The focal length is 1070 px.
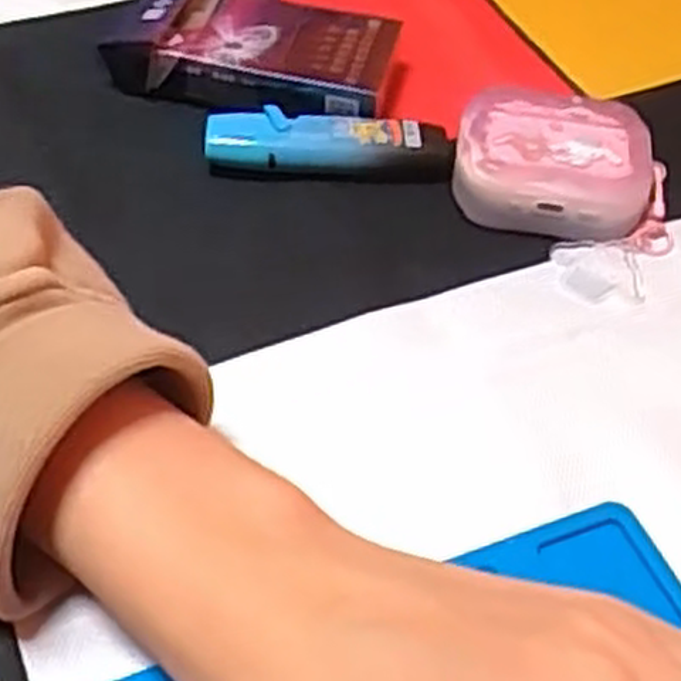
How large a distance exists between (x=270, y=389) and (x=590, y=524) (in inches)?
3.90

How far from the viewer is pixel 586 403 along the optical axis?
308mm

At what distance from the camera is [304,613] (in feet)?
0.71

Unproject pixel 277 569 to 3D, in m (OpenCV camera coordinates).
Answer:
(-0.013, 0.047, 0.224)

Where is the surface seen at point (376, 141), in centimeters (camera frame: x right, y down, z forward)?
(1.3, -6.9, 36.7)

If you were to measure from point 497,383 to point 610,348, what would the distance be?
0.127 ft

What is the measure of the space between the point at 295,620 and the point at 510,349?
0.13 meters

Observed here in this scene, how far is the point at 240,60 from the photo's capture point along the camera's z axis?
0.39 meters

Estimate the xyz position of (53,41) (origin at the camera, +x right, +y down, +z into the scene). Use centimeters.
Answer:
(-11.4, -11.9, 42.2)

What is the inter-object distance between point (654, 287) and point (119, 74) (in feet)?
0.69

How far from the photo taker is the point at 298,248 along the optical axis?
1.284ft

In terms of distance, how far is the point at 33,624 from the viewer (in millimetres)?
248

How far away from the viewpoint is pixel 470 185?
0.35 m

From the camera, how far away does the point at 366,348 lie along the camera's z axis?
0.32 metres

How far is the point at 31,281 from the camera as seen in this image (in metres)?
0.25

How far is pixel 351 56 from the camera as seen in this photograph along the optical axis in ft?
1.29

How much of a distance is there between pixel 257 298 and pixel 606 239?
0.426 ft
